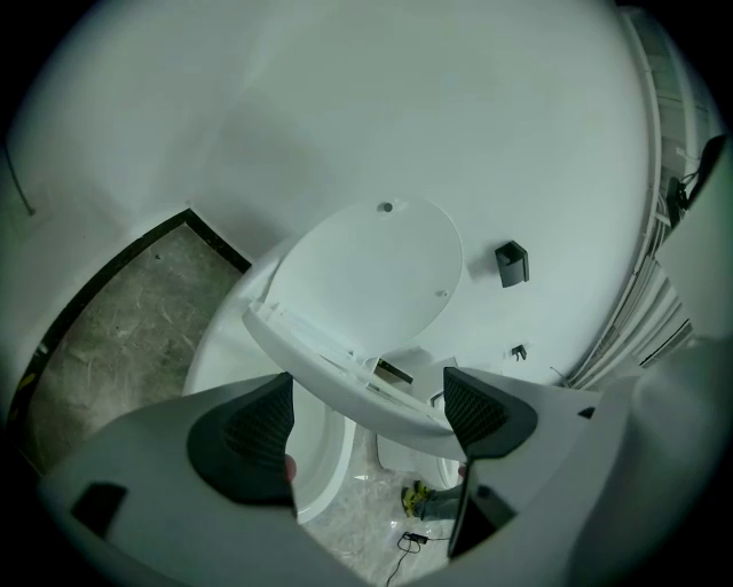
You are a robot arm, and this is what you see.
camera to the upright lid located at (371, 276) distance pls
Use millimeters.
352
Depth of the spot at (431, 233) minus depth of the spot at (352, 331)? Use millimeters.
-109
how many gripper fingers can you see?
two fingers
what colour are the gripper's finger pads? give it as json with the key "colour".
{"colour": "black"}
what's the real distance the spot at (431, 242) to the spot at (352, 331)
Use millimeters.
276
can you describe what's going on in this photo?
it's a wide-angle view of a toilet with its lid raised against a plain wall, and a gripper reaching in at the seat. there's a bare, scuffed-looking floor with a dark strip along the wall on the left. part of someone's foot and a thin cable are visible near the bottom.
